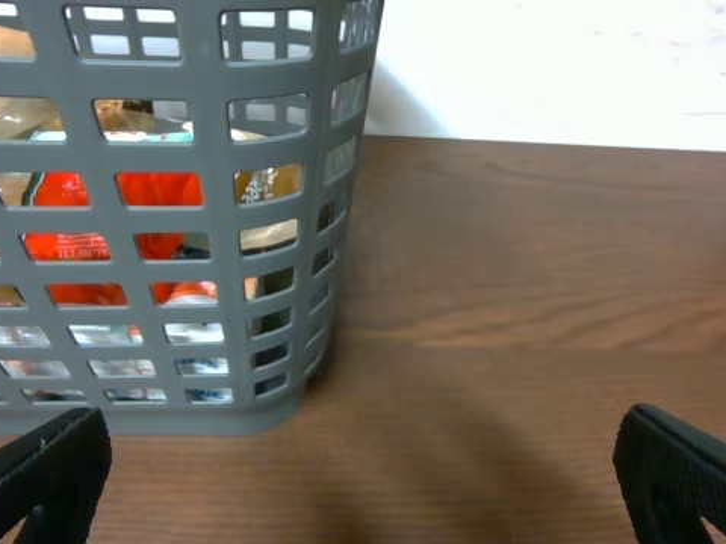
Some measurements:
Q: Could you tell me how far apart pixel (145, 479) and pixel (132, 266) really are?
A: 0.137 metres.
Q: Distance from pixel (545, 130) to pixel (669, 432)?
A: 0.592 metres.
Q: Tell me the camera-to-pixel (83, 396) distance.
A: 0.229 metres.
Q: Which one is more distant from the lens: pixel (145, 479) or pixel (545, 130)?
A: Pixel (545, 130).
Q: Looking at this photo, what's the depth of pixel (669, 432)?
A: 0.079 metres.
